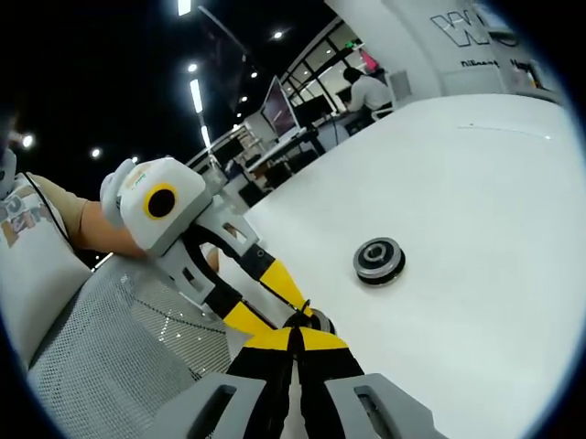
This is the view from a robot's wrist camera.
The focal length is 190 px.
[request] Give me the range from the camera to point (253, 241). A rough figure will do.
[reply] Roughly 15 centimetres from the viewpoint.
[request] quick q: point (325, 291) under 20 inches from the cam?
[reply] yes
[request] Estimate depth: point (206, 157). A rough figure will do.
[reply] I'd say 426 centimetres.
